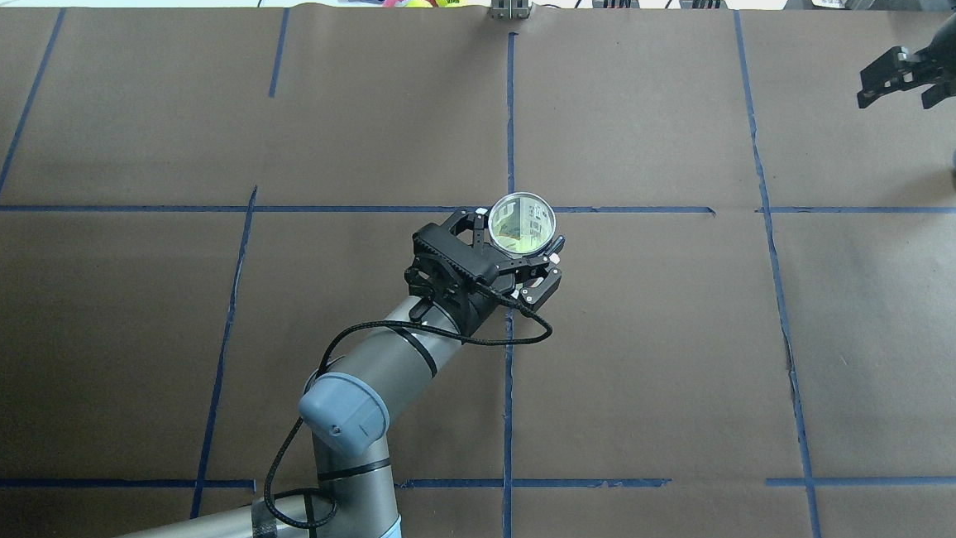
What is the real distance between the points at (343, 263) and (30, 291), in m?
0.450
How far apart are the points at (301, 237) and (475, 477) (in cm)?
43.9
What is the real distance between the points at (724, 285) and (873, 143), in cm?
36.4
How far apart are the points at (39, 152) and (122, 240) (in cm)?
23.4
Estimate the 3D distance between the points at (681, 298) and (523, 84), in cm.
44.6
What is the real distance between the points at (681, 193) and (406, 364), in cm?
55.6
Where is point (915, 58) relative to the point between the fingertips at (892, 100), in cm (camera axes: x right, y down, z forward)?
-3.9, -1.5, -10.2
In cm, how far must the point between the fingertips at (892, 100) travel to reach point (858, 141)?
21.1
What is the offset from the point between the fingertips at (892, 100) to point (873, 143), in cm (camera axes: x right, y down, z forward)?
9.6, 0.9, 19.8
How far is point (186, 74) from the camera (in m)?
0.982
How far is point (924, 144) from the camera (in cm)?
94.2
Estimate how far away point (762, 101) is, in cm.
97.8
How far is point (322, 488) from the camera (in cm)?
58.7
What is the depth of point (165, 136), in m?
0.936
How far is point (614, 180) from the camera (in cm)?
91.7
